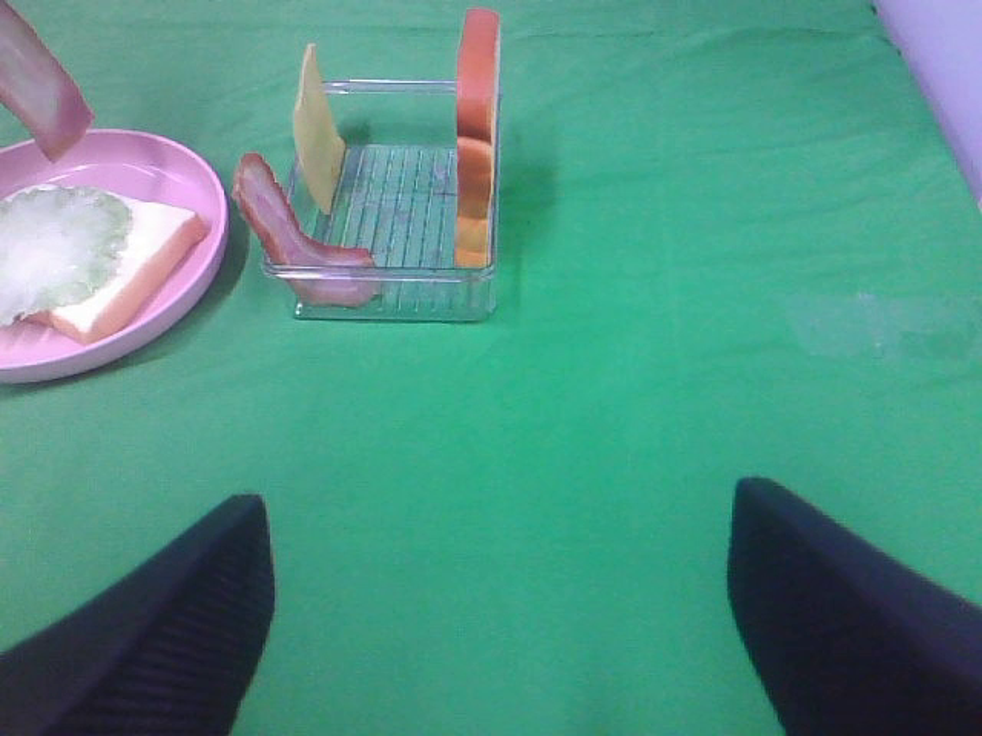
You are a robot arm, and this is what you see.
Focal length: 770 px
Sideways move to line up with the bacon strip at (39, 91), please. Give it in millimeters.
Left by 246 millimeters
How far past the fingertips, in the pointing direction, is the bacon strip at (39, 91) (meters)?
0.36 meters
